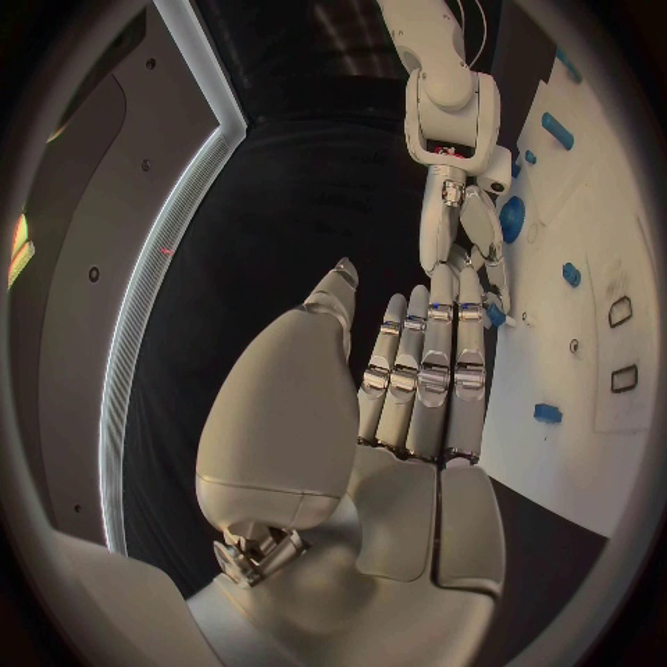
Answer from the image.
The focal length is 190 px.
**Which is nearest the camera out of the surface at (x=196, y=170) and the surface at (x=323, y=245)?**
surface at (x=323, y=245)

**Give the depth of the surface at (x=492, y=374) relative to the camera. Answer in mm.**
200

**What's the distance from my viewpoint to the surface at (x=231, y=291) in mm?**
734

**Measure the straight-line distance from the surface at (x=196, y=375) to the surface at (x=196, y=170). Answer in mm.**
1113

